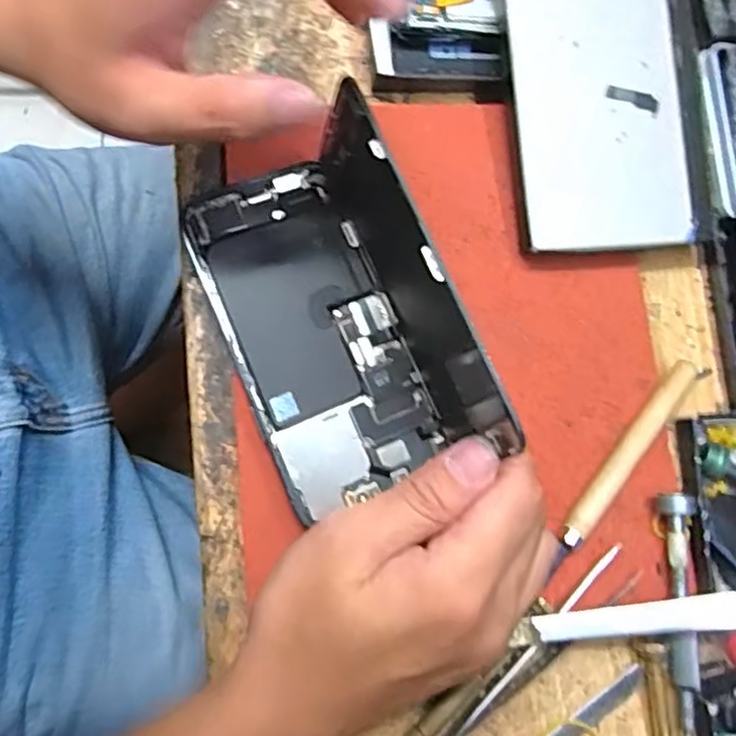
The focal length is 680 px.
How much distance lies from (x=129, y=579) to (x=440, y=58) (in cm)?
38.7

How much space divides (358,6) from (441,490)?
16.9 centimetres

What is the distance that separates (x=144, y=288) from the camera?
1.818 ft

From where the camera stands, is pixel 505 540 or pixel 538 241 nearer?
pixel 505 540

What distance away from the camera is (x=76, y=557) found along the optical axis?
46.4 cm

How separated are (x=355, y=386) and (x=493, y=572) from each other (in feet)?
0.349

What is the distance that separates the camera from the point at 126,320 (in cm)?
54.4

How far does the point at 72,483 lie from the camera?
472mm

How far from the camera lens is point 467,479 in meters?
0.254

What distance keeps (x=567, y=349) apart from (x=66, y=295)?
361 mm

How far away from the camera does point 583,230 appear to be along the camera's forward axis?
1.086 ft

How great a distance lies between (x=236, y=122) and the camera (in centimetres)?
22.8

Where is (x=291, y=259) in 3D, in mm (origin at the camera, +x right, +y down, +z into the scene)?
(-36, -51, 314)

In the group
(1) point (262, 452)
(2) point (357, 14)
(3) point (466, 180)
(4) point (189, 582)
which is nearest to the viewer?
(2) point (357, 14)

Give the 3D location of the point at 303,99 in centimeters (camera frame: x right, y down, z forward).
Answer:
(-2.2, -9.3, 23.1)

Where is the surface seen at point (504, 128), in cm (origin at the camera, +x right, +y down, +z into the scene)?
(7.1, -12.4, 34.7)

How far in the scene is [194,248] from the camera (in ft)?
1.015

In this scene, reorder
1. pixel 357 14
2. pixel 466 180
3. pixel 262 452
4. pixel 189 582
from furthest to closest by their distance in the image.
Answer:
pixel 189 582 > pixel 466 180 > pixel 262 452 > pixel 357 14

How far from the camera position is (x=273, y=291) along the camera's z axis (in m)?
0.310

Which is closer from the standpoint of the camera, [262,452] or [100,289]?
[262,452]

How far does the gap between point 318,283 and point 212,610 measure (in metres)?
0.150

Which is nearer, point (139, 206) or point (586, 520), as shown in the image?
point (586, 520)

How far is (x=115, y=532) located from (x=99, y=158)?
0.978 feet
